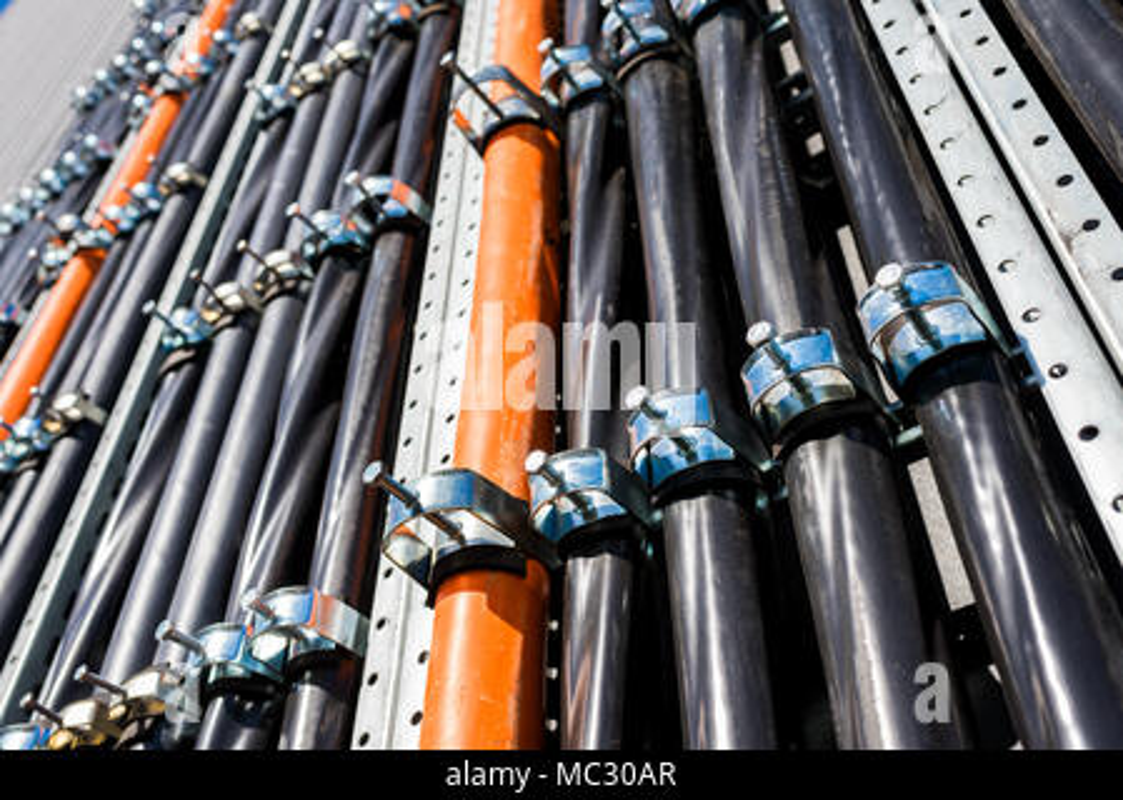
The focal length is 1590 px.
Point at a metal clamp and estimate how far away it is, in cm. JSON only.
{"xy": [451, 521], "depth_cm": 77.1}
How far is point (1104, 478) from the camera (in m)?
0.650
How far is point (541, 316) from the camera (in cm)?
89.9
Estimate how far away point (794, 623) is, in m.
0.737
